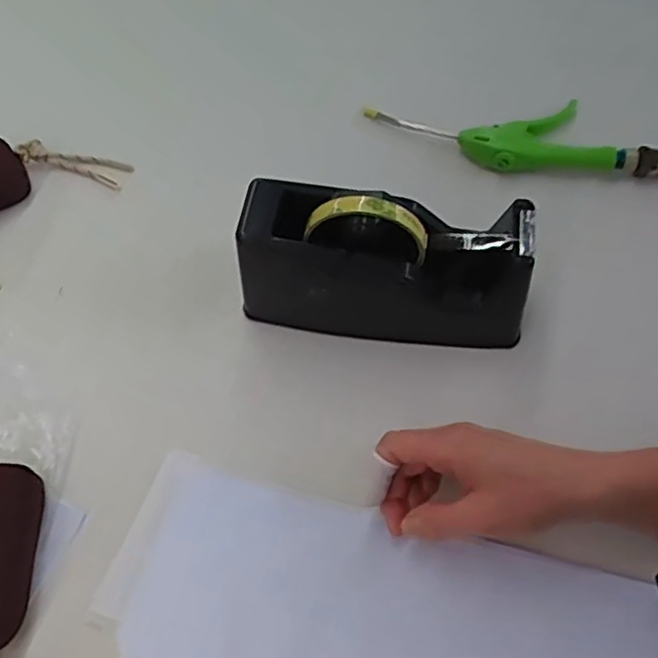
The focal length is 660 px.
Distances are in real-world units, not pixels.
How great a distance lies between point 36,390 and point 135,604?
0.545 feet

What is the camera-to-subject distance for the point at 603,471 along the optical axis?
370 millimetres

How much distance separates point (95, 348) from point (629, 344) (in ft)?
1.33

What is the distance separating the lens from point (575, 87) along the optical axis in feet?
1.75

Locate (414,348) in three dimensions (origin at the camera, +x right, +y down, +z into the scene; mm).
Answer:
(64, 14, 487)

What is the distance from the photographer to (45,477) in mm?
444

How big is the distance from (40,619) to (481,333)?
1.116ft

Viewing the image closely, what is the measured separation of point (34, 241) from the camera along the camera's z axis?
542 mm

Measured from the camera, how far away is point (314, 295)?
455mm

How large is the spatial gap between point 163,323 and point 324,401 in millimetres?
131

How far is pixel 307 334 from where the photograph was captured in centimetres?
49.0

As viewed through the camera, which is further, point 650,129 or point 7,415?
point 650,129

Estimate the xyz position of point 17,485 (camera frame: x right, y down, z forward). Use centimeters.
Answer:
(-20.4, 10.2, 43.1)

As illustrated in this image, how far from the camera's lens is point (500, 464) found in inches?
14.56

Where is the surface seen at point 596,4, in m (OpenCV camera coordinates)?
(0.167, -0.203, 0.412)

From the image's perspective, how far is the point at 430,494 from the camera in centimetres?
42.3

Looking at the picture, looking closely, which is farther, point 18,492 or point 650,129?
point 650,129

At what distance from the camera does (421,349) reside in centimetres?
48.8

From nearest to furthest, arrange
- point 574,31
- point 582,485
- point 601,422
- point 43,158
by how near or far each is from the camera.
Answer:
1. point 582,485
2. point 574,31
3. point 601,422
4. point 43,158

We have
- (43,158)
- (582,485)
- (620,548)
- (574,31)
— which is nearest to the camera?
(582,485)

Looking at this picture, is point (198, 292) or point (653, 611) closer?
point (653, 611)

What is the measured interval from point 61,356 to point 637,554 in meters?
0.41

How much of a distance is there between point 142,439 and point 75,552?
0.08 m
